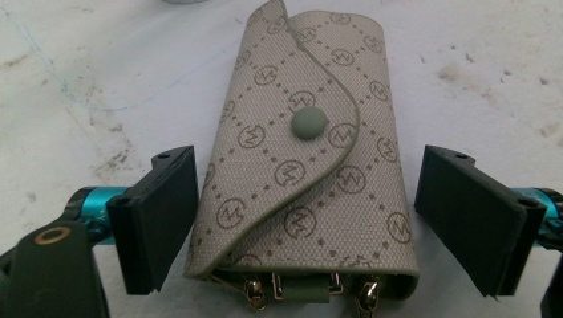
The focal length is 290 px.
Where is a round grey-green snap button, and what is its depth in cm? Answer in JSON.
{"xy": [308, 123], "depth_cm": 8.4}
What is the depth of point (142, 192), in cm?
6.8
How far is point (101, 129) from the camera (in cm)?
13.0
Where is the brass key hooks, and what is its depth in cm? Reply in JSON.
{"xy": [254, 293], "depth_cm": 8.1}
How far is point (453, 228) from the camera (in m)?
0.076
